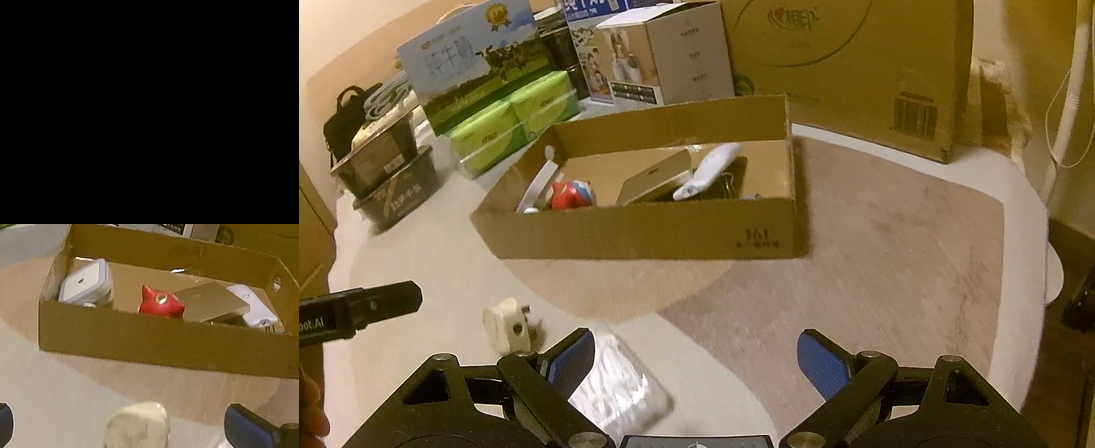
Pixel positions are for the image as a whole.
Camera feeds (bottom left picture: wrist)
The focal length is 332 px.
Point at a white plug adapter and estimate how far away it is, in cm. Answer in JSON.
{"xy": [137, 438], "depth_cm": 24.3}
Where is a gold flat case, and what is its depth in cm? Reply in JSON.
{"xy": [213, 300], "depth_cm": 40.6}
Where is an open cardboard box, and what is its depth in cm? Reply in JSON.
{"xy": [172, 347], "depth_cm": 33.2}
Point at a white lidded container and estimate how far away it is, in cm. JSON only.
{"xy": [84, 283], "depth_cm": 37.4}
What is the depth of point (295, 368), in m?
0.354
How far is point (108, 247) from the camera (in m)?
0.490
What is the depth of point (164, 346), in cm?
33.1
